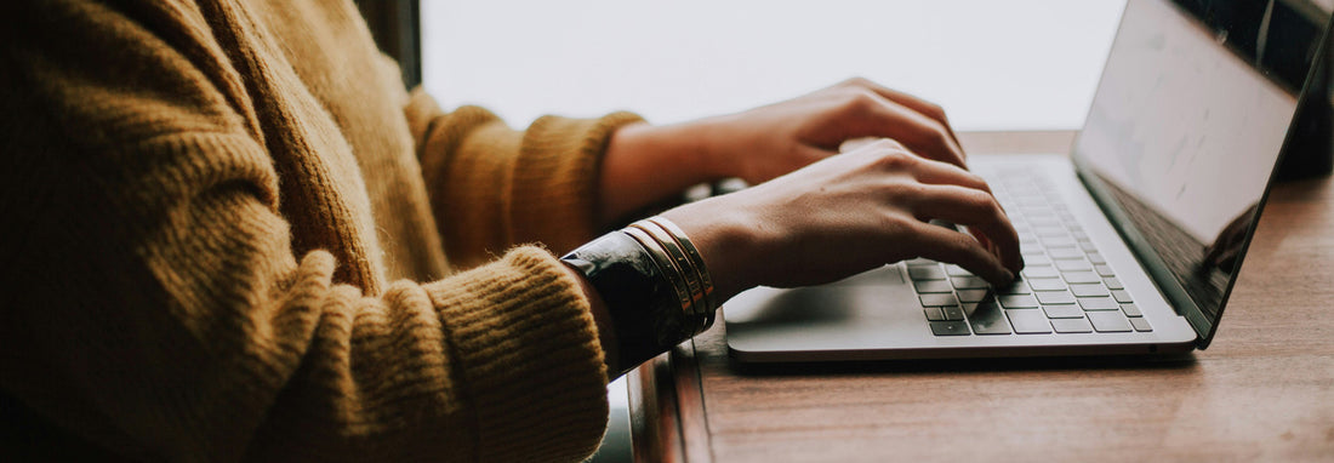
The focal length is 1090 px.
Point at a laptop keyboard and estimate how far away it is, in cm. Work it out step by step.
Location: (1043, 278)
Opposite edges: (912, 283), (1112, 273)
Size in the image = sqrt((1112 - 912)^2 + (283 - 273)^2) = 200 px
Actual size: about 9.6 cm
Distance = focal length * actual size / size in the image = 1090 * 9.6 / 200 = 52.3 cm
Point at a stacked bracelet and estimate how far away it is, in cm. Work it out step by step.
Location: (649, 286)
Opposite edges: (614, 233), (683, 339)
Size in the image = sqrt((683 - 614)^2 + (339 - 233)^2) = 126 px
Actual size: about 5.5 cm
Distance = focal length * actual size / size in the image = 1090 * 5.5 / 126 = 47.6 cm
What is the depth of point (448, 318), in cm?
44.2
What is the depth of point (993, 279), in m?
0.518
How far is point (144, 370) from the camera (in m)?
0.399
